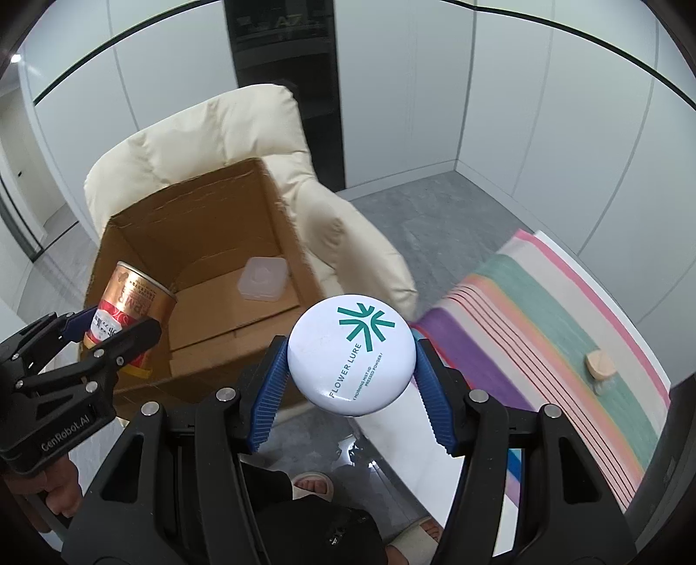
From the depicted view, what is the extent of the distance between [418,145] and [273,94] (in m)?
0.981

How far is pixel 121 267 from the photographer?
12.7 cm

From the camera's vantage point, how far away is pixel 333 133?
0.999 m

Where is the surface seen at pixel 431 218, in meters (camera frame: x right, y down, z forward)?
(0.388, -0.260, 1.203)

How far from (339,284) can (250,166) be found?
25.1cm

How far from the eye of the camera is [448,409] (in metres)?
0.069

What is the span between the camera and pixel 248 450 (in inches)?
2.37

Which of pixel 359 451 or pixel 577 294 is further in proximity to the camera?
pixel 359 451

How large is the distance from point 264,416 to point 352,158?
1.201 m

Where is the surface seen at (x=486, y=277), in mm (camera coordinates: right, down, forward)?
(235, 7, 420)

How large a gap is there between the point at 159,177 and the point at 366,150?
3.004 ft

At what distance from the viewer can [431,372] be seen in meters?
0.090

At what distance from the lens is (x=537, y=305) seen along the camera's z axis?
1.236 feet

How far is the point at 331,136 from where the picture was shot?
1007 mm

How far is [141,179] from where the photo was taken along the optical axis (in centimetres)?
40.5

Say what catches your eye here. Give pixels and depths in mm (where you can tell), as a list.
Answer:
- clear plastic container [262,278]
- striped cloth [565,330]: 340 mm
- white powder compact [350,352]: 109 mm

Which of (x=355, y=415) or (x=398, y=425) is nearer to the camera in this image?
(x=355, y=415)

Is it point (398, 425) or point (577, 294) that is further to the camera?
point (577, 294)
